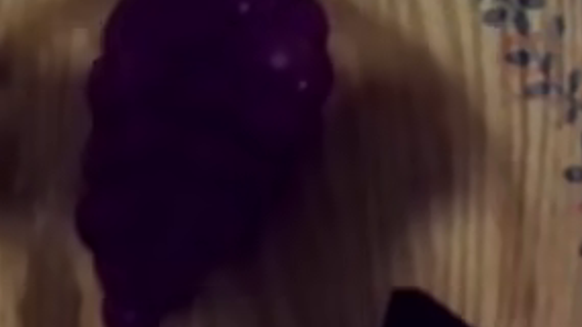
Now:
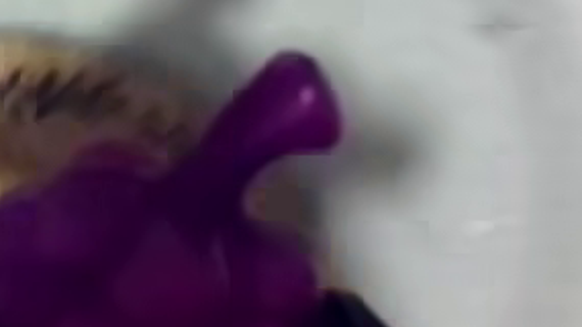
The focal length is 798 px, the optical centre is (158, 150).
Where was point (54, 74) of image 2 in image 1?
out of view
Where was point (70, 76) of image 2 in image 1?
out of view
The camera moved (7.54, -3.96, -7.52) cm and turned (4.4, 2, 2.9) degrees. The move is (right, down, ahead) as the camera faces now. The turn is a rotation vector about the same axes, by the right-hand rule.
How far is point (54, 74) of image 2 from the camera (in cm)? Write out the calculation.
Match in image 1: out of view, so can't triangulate
Depth ≈ 29.6 cm
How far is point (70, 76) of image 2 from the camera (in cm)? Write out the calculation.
Match in image 1: out of view, so can't triangulate
Depth ≈ 29.5 cm
